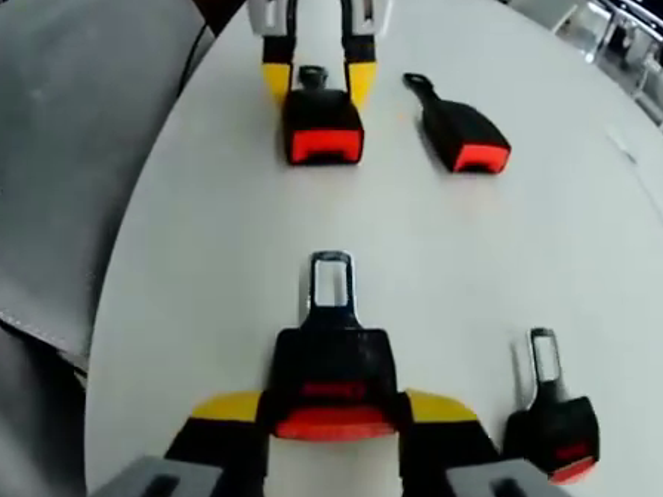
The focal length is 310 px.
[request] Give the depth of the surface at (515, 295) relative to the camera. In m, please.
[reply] 0.161 m
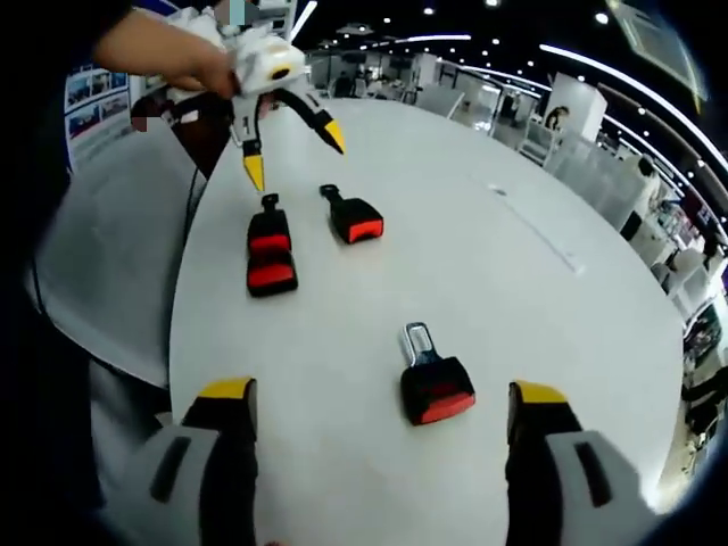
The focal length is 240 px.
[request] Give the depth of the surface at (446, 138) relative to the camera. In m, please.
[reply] 0.741 m
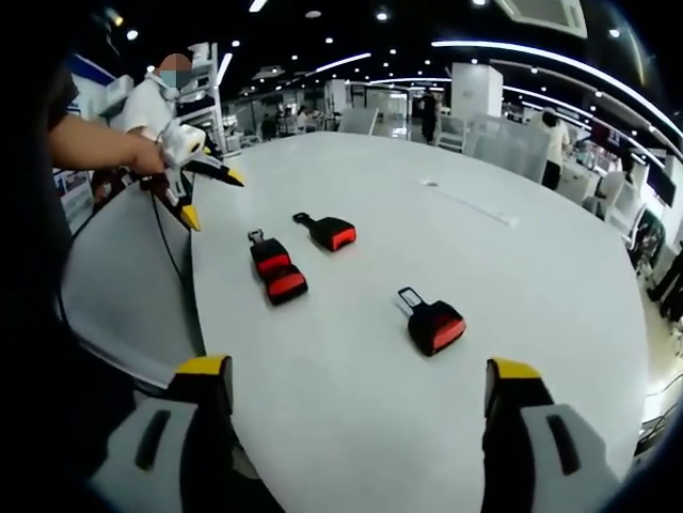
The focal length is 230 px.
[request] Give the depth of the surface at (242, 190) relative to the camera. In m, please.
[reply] 0.630 m
